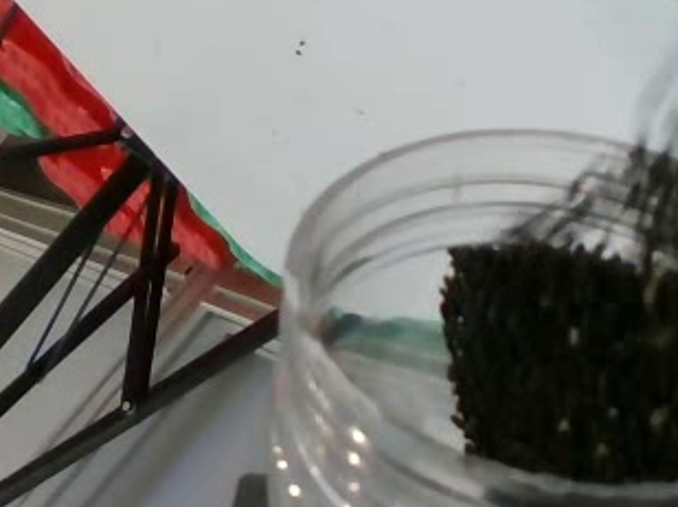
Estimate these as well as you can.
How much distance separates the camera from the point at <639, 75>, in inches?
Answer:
~15.9 inches
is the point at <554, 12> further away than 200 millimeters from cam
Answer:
Yes
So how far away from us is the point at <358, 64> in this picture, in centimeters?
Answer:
~51.8 centimeters
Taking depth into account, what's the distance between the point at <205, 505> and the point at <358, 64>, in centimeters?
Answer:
~62.8 centimeters
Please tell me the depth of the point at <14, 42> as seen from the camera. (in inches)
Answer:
~39.5 inches
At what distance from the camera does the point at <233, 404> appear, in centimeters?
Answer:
~114.8 centimeters
